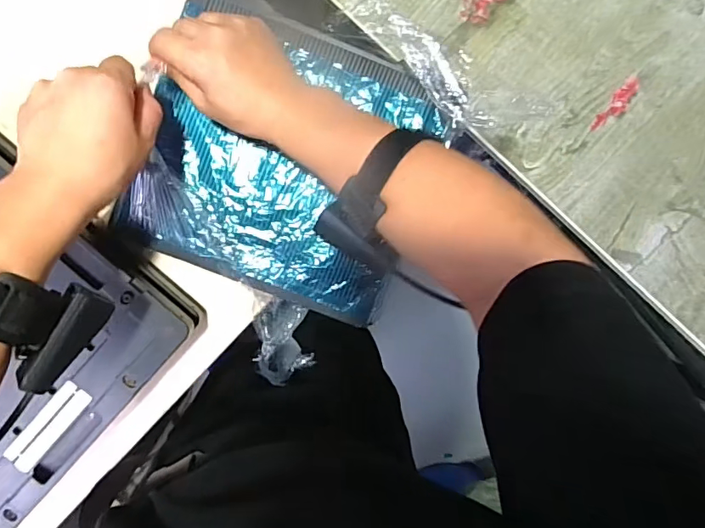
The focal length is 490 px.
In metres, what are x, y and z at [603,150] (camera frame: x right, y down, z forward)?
(0.262, -0.120, 0.528)

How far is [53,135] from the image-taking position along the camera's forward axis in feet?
0.913

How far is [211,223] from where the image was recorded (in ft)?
1.371

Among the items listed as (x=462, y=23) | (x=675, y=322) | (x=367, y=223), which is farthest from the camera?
(x=675, y=322)

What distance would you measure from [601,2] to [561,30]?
0.159ft

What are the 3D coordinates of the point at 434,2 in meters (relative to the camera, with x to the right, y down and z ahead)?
(0.084, -0.270, 0.502)

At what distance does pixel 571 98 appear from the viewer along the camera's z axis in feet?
1.715

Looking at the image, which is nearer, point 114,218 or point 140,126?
point 140,126

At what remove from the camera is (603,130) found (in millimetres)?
528

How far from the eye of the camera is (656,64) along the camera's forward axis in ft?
1.716

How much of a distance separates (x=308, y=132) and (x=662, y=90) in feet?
1.321

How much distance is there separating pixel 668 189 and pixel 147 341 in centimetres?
54.2

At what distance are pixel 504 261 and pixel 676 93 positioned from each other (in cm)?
38.1

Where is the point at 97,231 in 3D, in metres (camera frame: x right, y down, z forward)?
(-0.221, -0.029, 0.410)

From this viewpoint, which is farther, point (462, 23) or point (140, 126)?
point (462, 23)

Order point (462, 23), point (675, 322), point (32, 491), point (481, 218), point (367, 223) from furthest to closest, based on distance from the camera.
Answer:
point (675, 322)
point (462, 23)
point (32, 491)
point (367, 223)
point (481, 218)

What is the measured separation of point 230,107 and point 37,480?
0.351 meters

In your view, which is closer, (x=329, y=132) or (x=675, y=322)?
(x=329, y=132)

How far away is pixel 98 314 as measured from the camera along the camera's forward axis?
1.027 feet

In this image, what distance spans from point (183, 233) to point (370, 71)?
214 mm

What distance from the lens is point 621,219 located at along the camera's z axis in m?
0.541

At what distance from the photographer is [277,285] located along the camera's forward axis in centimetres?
43.3

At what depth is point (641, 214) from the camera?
542 millimetres
